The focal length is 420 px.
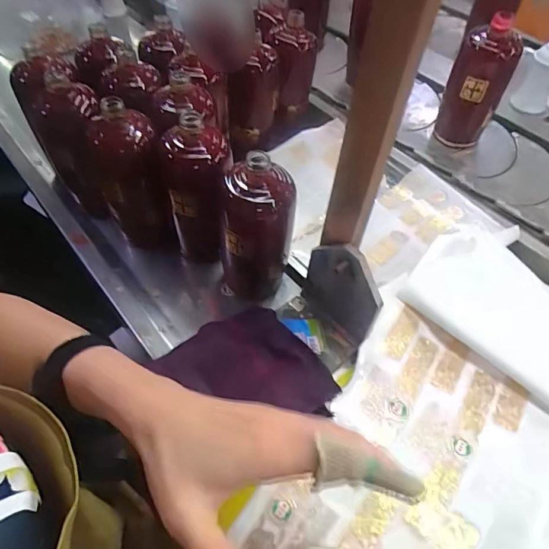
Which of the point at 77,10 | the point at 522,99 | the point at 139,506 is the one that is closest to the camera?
the point at 139,506

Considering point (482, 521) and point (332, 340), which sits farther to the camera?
point (332, 340)

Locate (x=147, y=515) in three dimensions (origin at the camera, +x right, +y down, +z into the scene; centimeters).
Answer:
(-14.3, 27.2, 47.9)

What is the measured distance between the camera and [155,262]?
584mm

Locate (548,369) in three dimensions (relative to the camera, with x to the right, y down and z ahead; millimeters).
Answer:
(320, 110, 494)

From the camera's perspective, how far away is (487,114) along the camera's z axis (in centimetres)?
65.9

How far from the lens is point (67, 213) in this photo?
2.007 ft

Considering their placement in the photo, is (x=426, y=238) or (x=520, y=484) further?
(x=426, y=238)

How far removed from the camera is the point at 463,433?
0.43 meters

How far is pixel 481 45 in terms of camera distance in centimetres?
59.2

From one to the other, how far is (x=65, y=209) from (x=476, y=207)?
589 mm

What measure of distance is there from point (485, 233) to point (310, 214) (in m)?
0.24

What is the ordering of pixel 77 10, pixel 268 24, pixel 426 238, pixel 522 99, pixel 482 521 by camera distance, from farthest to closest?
pixel 77 10
pixel 522 99
pixel 268 24
pixel 426 238
pixel 482 521

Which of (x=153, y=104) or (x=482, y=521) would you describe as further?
(x=153, y=104)

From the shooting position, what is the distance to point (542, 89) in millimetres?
721

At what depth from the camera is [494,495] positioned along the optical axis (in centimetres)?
40.1

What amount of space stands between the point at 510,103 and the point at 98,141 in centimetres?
69.6

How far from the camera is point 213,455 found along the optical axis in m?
0.25

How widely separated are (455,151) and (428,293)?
0.31 meters

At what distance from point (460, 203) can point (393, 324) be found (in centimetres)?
23.3

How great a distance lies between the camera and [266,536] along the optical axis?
0.38 m

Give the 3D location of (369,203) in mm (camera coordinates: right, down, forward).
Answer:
(89, -67, 400)
